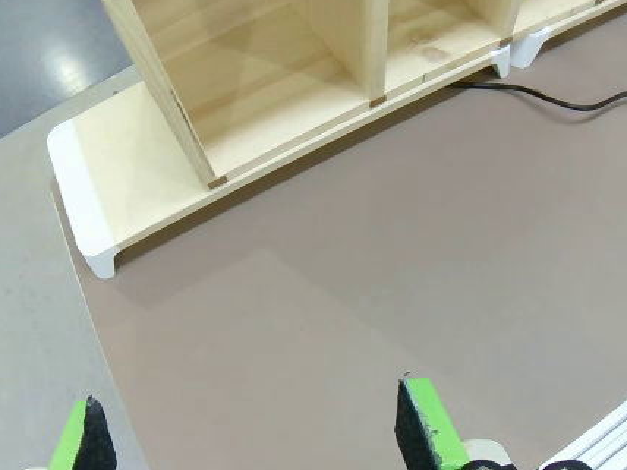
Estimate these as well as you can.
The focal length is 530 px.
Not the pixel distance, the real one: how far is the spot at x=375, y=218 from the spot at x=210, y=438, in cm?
Straight line: 28.8cm.
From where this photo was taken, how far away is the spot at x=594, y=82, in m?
Roughly 0.623m from the viewpoint.
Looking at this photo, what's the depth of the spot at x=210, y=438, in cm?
It's 49.7cm away.
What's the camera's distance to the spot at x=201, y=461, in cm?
It's 48.8cm away.
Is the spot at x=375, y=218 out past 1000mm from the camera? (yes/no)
no
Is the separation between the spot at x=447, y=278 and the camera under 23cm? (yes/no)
no
